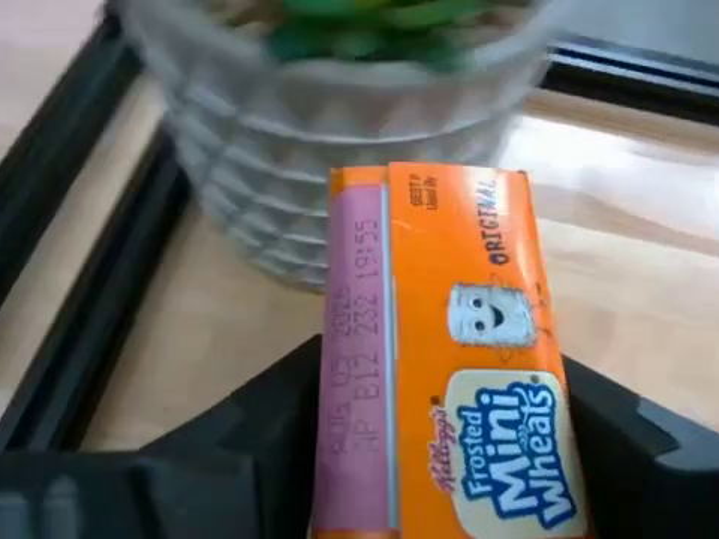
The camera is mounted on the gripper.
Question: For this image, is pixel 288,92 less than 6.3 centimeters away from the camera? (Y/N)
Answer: N.

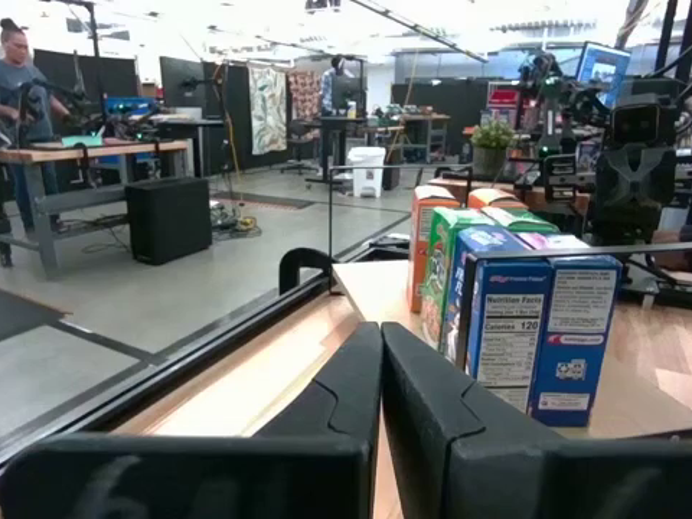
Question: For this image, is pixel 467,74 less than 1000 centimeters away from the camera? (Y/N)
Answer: Y.

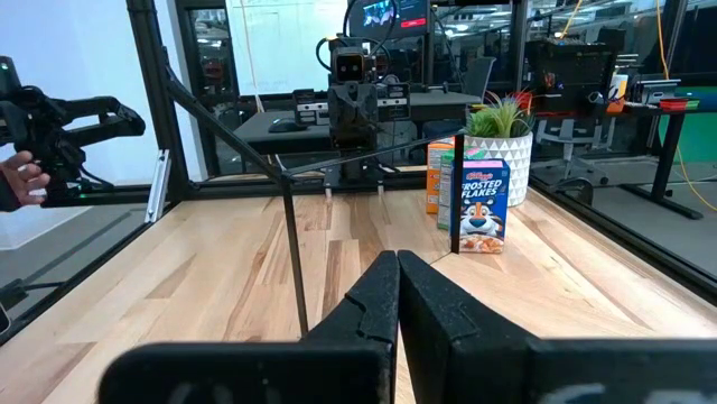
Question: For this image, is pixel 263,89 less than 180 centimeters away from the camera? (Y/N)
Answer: N.

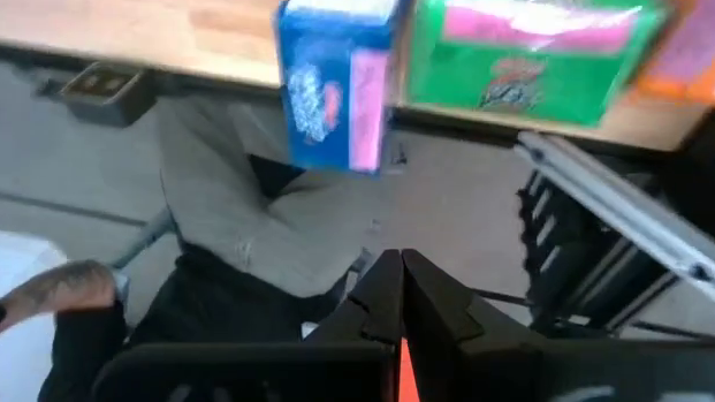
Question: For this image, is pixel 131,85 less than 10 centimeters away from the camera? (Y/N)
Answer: N.

